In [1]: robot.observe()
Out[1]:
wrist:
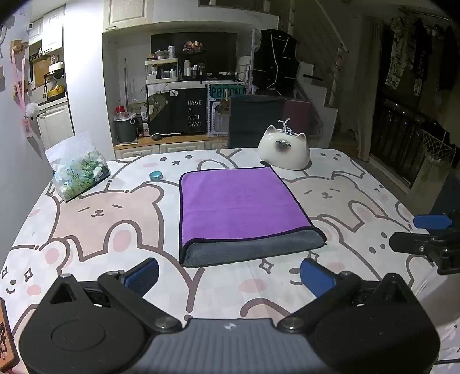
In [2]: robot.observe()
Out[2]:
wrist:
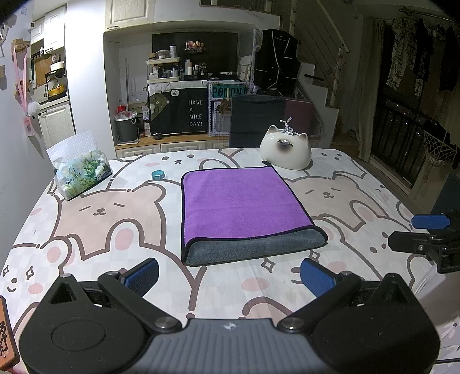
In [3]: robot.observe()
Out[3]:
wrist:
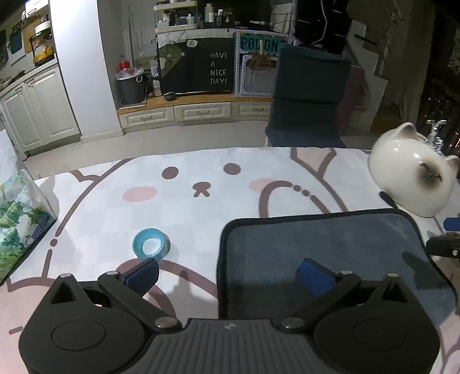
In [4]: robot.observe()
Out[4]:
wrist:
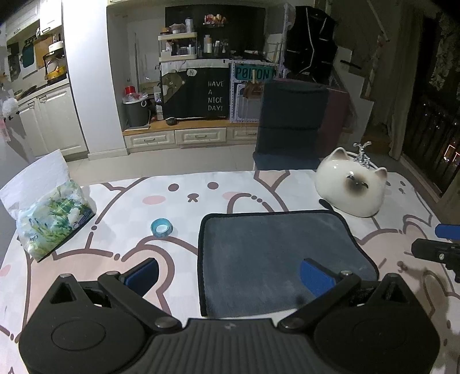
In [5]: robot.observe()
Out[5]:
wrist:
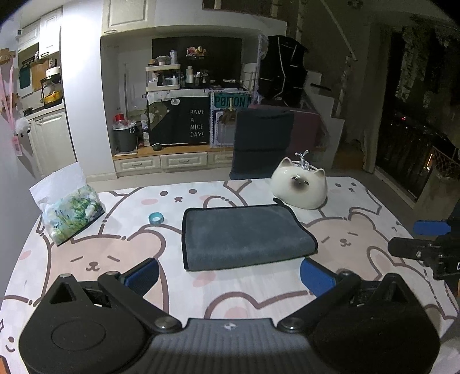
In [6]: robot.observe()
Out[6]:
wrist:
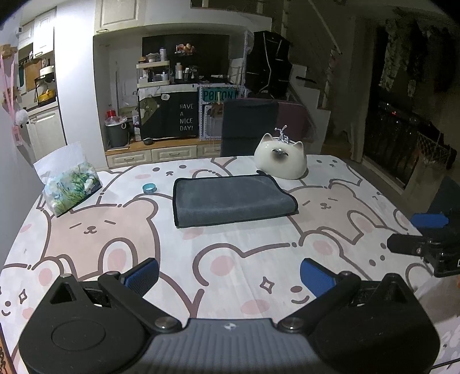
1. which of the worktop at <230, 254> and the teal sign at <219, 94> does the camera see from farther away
Probably the teal sign.
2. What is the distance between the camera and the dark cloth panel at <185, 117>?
I'd estimate 202.4 cm.
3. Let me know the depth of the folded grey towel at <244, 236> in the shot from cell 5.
The folded grey towel at <244, 236> in the shot from cell 5 sits about 49.4 cm away.
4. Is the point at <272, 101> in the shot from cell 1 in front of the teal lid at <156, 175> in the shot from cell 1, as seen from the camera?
no
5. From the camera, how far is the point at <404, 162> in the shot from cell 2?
The point at <404, 162> in the shot from cell 2 sits about 211.0 cm away.
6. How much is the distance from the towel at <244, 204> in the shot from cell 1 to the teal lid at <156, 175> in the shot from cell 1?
I get 27.4 cm.
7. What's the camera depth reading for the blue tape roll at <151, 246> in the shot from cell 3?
That's 21.6 cm.
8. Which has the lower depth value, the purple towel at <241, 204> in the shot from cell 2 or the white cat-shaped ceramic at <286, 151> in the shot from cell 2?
Pretty sure it's the purple towel.
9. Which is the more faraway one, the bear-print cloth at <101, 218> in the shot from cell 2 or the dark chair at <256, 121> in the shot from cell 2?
I think the dark chair.
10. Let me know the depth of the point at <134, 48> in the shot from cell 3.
The camera is 144.8 cm from the point at <134, 48> in the shot from cell 3.
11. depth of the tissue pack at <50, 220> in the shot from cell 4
Roughly 31.1 cm.
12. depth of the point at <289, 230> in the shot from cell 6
Close to 48.5 cm.
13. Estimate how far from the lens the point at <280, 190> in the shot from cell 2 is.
57.3 cm or so.
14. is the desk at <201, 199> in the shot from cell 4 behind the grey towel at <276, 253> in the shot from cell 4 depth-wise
yes
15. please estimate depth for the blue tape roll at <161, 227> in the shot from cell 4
38.1 cm.
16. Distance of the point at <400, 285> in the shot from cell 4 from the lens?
Around 7.0 cm.
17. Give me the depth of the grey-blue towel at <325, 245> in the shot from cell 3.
About 22.0 cm from the camera.
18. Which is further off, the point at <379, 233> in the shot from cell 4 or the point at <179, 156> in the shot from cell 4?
That's the point at <179, 156> in the shot from cell 4.
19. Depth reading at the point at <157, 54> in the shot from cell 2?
About 163.9 cm from the camera.
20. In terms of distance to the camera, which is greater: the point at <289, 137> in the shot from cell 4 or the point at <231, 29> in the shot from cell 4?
Looks like the point at <231, 29> in the shot from cell 4.
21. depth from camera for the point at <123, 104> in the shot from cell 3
It's roughly 156.6 cm from the lens.
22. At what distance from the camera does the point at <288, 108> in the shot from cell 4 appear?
About 98.7 cm.
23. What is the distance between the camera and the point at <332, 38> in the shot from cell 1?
About 164.4 cm from the camera.
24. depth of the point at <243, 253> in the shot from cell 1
The point at <243, 253> in the shot from cell 1 sits about 39.3 cm away.
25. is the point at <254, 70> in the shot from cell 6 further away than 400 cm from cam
no
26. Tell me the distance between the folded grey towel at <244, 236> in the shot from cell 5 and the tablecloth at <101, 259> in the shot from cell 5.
approx 34.0 cm
